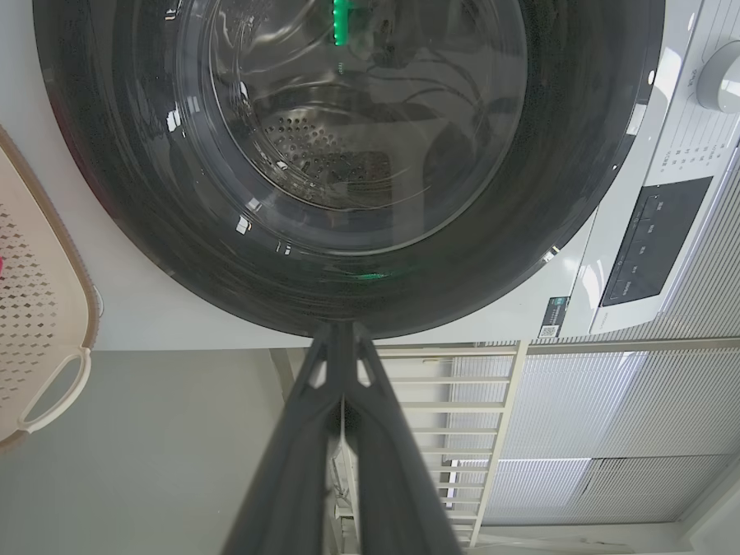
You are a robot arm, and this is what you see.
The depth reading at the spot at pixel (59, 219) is 39.2 cm.
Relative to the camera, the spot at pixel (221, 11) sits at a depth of 35.4 cm.
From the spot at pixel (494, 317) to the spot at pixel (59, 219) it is 50.1 cm.
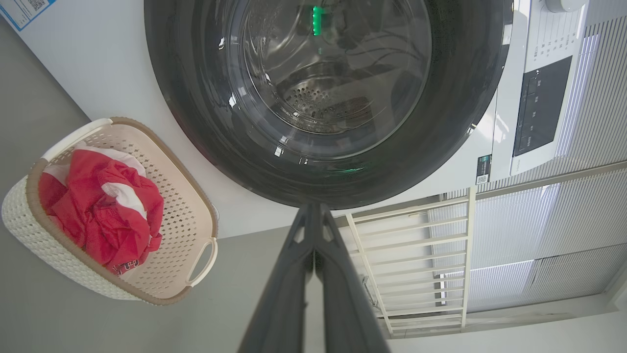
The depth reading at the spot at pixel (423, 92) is 37.2 cm.
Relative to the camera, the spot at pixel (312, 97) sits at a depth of 43.9 cm.
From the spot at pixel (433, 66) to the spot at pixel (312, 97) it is 20.2 cm.
